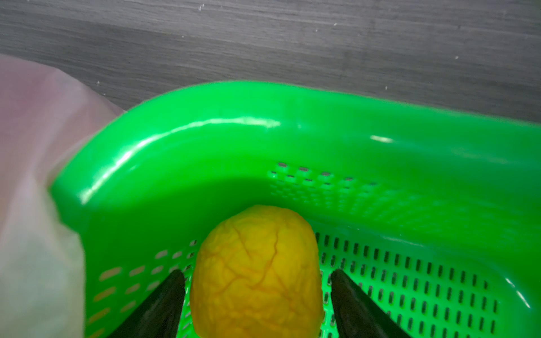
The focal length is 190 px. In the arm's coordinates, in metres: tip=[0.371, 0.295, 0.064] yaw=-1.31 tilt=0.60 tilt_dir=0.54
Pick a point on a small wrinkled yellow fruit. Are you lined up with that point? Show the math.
Small wrinkled yellow fruit: at (256, 295)
Spot straight below the gripper: (256, 278)
Error right in the image: about 0.004 m
Error up in the image: about 0.002 m
Image right, in the arm's axes = (cos(yaw), sin(yaw)) = (cos(-1.31), sin(-1.31)) = (0.258, -0.966)
Image up, in the arm's axes = (-sin(yaw), cos(yaw)) = (0.966, 0.258)
Move = error right * image right + error up * image up = 0.004 * (0.258, -0.966) + 0.002 * (0.966, 0.258) = (0.003, -0.003) m
Target = tip + move = (0.371, 0.295) + (0.003, -0.003) = (0.374, 0.292) m
Length of the move = sqrt(0.003^2 + (-0.003)^2) = 0.004 m
Lined up (within 0.02 m)? 0.004 < 0.02, so yes
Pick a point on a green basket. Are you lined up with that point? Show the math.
Green basket: at (412, 186)
Spot straight below the gripper: (256, 278)
Error right in the image: about 0.051 m
Error up in the image: about 0.041 m
Image right, in the arm's axes = (cos(yaw), sin(yaw)) = (cos(-1.31), sin(-1.31)) = (0.258, -0.966)
Image up, in the arm's axes = (-sin(yaw), cos(yaw)) = (0.966, 0.258)
Move = error right * image right + error up * image up = 0.051 * (0.258, -0.966) + 0.041 * (0.966, 0.258) = (0.053, -0.039) m
Target = tip + move = (0.371, 0.295) + (0.053, -0.039) = (0.424, 0.256) m
Length of the move = sqrt(0.053^2 + (-0.039)^2) = 0.066 m
Lined up (within 0.02 m)? 0.066 >= 0.02, so no
